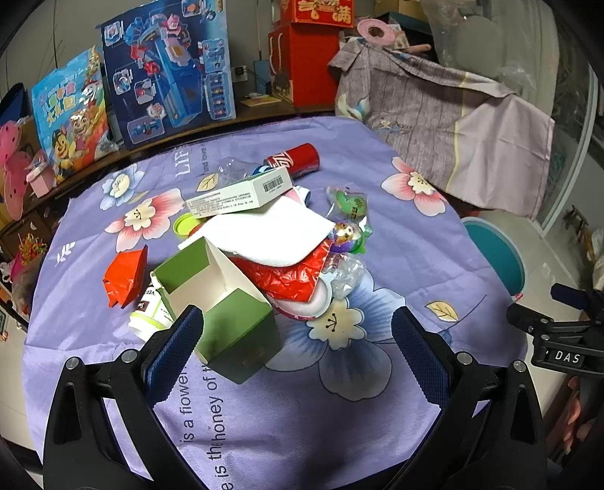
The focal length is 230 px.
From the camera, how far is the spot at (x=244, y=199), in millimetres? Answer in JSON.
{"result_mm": 251}
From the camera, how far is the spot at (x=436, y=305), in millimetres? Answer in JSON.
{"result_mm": 241}
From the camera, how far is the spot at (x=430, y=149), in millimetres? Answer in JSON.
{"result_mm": 597}
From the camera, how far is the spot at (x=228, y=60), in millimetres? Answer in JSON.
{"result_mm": 542}
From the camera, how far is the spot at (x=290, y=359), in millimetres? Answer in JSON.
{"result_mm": 211}
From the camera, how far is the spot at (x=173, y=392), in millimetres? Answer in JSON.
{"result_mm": 177}
